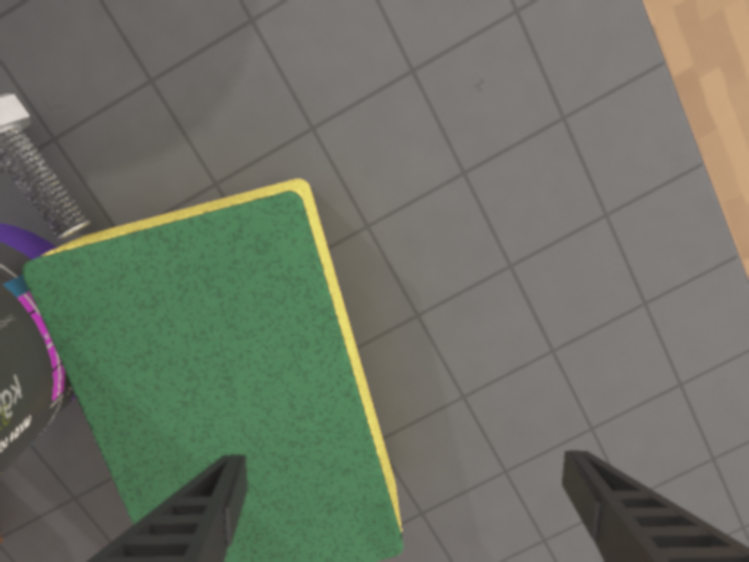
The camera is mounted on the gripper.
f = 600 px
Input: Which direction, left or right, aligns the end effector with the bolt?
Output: left
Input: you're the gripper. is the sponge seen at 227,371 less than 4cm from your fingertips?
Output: nope
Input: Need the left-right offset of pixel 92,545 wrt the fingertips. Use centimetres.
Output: left 10.1
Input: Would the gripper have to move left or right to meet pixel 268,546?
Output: left
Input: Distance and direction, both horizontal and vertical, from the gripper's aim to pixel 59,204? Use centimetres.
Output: left 9.1, up 5.1
